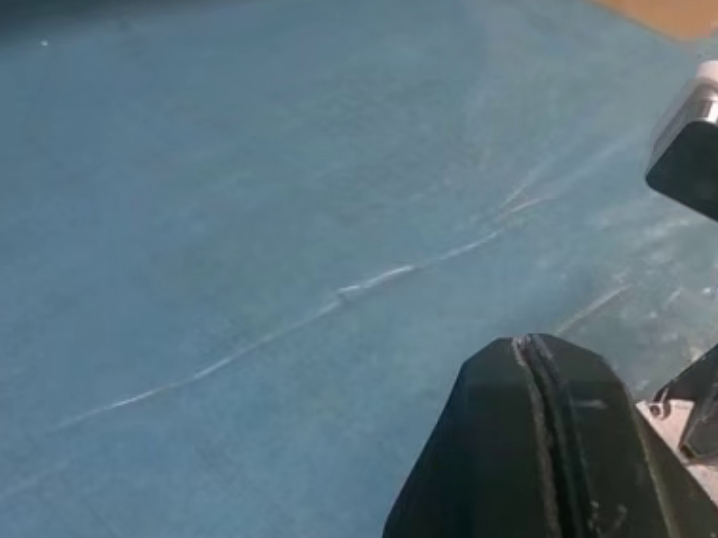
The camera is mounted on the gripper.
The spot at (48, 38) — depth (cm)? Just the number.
45.5

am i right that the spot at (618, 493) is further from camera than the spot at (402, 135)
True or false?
false

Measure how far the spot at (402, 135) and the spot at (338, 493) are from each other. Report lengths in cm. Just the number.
22.9

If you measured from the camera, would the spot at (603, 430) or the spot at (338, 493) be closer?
spot at (603, 430)

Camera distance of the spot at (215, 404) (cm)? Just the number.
26.0

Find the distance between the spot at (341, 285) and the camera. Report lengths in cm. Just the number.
31.3

